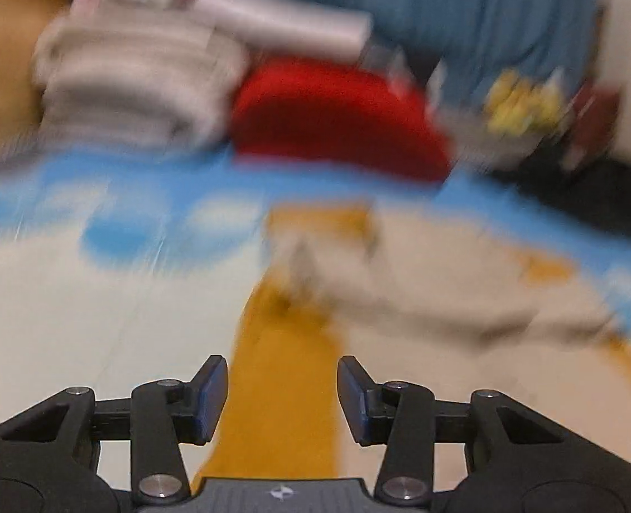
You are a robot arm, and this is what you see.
Work out how far the point at x=470, y=120 is from the camera's viewpoint. In millimeters, please. Digits only.
=> 1664
As seen in the photo, which lies farther from the camera: the point at x=578, y=0 or the point at x=389, y=197?
=> point at x=578, y=0
Estimate the distance between the camera and the point at x=403, y=129. In millimeters, please. Digits only.
=> 989
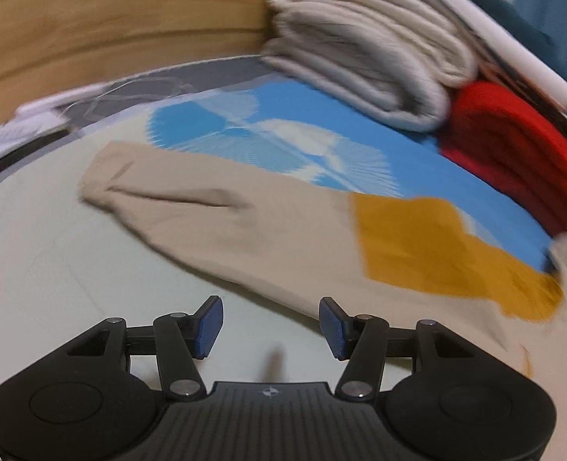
Work out how far the point at x=411, y=190 is from the camera's viewpoint. In millimeters, please. Digits only.
=> 451
As seen in the photo, which lies farther from the camera: the point at x=109, y=165 or the point at x=328, y=26?
=> point at x=328, y=26
Estimate the distance between the camera and the point at x=263, y=224. In millimeters, please. Digits only.
=> 289
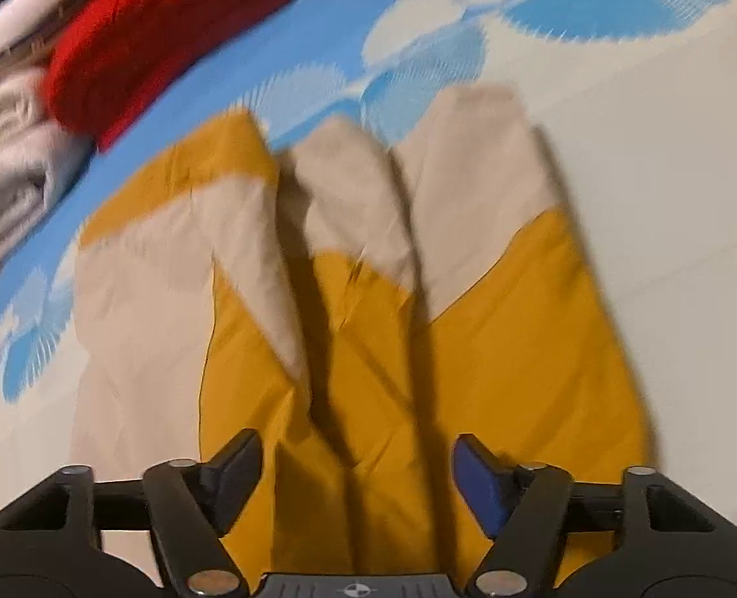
Work out how far the point at x=200, y=27 is from the camera's viewpoint. In millimeters, please. Digits only.
=> 772
As seen in the photo, which lies farther from the camera: the point at x=404, y=29 or the point at x=630, y=158?
=> point at x=404, y=29
Estimate the distance between the camera and the point at x=546, y=108. In millimeters, please. Digits only.
=> 317
